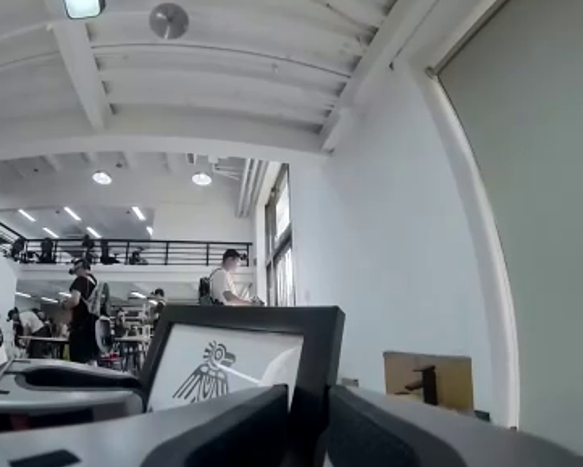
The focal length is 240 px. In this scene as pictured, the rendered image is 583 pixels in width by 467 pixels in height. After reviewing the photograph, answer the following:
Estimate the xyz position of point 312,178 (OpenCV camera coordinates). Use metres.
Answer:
(0.248, -0.663, 2.920)

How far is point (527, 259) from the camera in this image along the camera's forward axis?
0.751 meters

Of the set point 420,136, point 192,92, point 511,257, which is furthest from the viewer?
point 192,92

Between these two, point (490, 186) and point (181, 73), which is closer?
point (490, 186)

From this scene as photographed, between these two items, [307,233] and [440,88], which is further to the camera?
[307,233]

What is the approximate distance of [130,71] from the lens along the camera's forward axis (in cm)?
156.0

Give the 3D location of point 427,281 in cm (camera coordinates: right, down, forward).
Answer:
(66.2, 22.4, 107.0)

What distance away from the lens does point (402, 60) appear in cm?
134.0

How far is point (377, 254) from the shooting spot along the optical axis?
152.0 centimetres

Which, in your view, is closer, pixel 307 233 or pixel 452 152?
pixel 452 152

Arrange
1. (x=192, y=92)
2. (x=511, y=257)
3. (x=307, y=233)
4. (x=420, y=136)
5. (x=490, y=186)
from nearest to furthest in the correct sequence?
1. (x=511, y=257)
2. (x=490, y=186)
3. (x=420, y=136)
4. (x=192, y=92)
5. (x=307, y=233)

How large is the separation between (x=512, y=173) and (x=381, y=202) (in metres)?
0.780

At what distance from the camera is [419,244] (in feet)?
3.798

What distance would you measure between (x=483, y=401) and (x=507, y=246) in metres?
0.660

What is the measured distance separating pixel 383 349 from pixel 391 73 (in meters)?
1.819

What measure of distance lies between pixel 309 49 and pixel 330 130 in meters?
0.715

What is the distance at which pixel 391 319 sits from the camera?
4.257 feet

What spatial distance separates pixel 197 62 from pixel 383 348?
2.378 meters

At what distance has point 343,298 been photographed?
6.330ft

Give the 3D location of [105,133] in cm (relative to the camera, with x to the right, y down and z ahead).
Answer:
(-160.2, -90.7, 181.2)

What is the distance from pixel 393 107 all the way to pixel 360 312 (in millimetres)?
1415

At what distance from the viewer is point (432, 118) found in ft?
3.636

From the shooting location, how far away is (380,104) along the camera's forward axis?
5.231ft
